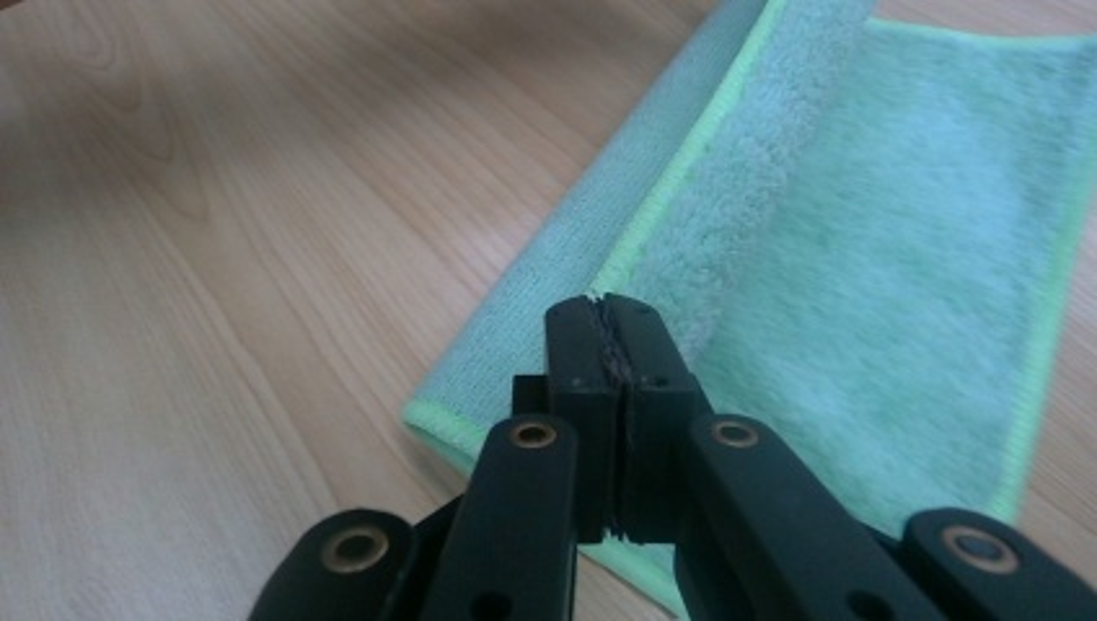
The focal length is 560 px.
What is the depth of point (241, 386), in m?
0.172
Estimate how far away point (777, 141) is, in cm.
18.3
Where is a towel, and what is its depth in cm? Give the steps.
Location: (829, 200)
Endpoints: (548, 217), (1065, 294)
Apparent size = √((1065 - 548)² + (294 - 217)²) = 523 px
Physical size ≈ 16.6 cm
Depth = focal length · physical size / apparent size = 560 · 16.6 / 523 = 17.8 cm
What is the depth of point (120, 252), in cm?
20.1
